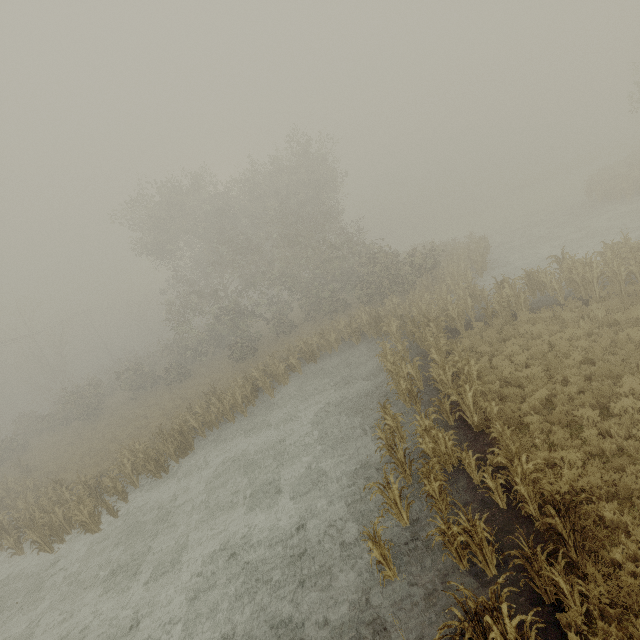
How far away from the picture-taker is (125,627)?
29.2 feet

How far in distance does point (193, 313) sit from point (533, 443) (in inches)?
1096

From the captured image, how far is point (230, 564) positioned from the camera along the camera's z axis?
936 centimetres

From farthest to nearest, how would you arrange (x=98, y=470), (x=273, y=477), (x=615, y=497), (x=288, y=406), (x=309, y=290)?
(x=309, y=290), (x=98, y=470), (x=288, y=406), (x=273, y=477), (x=615, y=497)

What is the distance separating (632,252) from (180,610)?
2090 cm

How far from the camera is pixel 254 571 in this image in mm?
8805

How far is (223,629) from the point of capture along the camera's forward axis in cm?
770

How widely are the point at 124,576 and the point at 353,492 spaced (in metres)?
8.31

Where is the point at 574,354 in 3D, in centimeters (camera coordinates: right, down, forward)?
(833, 113, 1048)

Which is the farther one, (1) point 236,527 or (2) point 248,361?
(2) point 248,361

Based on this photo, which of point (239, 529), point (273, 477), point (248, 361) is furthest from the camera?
point (248, 361)

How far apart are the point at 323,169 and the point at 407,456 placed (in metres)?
26.6

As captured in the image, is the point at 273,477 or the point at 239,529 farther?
the point at 273,477

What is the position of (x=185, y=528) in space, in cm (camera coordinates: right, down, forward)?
(-490, 759, 1165)

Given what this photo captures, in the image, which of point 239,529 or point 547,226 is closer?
point 239,529

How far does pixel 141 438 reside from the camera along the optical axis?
1992 centimetres

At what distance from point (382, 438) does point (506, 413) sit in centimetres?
377

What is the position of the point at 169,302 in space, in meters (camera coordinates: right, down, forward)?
(-14.25, -1.66, 30.30)

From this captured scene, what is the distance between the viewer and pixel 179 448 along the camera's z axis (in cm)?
1631

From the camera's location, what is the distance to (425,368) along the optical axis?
14719mm

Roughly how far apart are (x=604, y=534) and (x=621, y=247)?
14.9m
